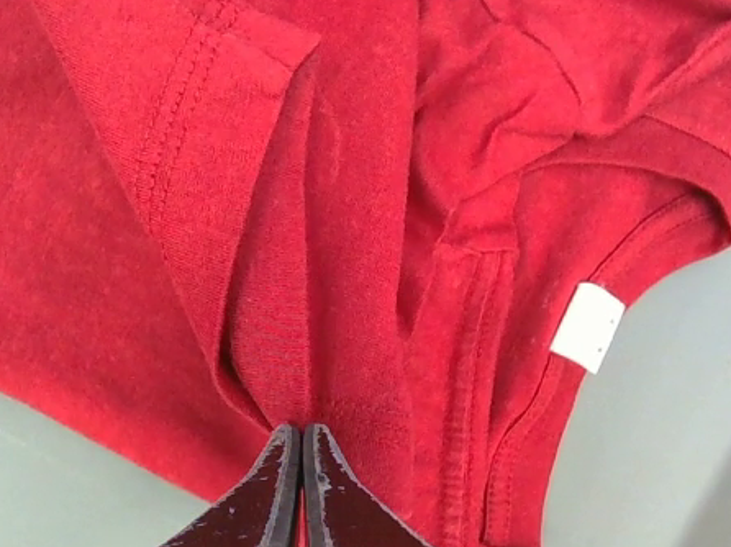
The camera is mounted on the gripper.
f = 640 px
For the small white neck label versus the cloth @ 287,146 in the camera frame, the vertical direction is down.
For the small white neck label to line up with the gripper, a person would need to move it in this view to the left.
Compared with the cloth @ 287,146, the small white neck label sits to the right in the photo.
